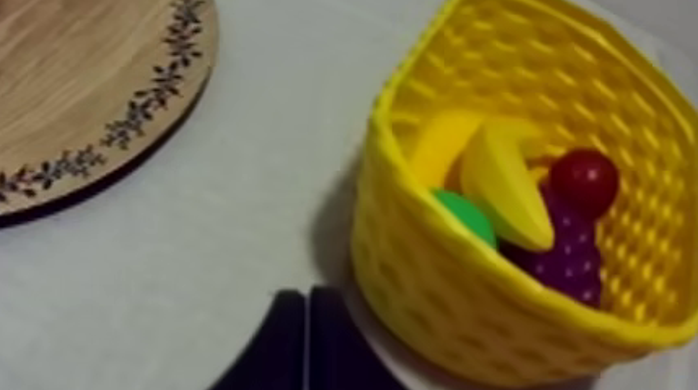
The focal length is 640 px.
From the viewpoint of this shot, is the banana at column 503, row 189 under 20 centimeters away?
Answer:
nope
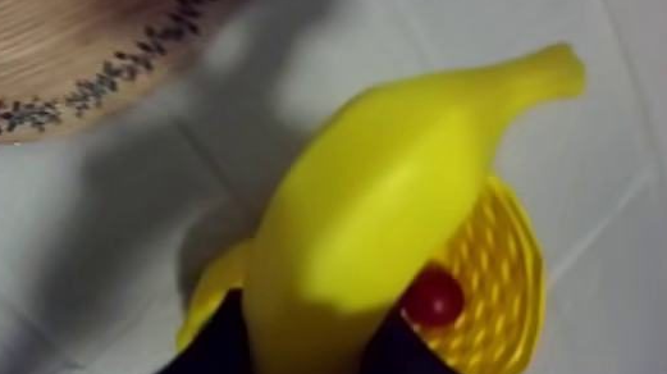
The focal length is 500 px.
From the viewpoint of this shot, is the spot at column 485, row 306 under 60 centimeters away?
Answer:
yep
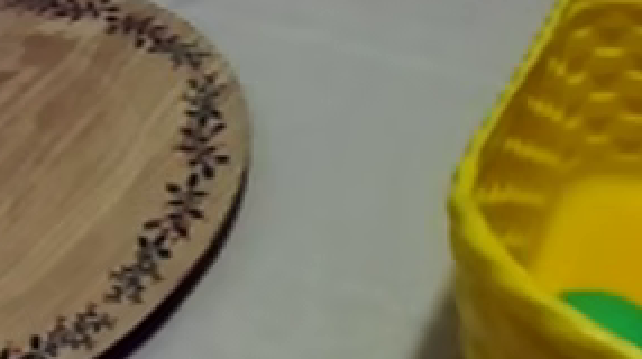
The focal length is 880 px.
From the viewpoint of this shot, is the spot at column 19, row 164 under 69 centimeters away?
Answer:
yep
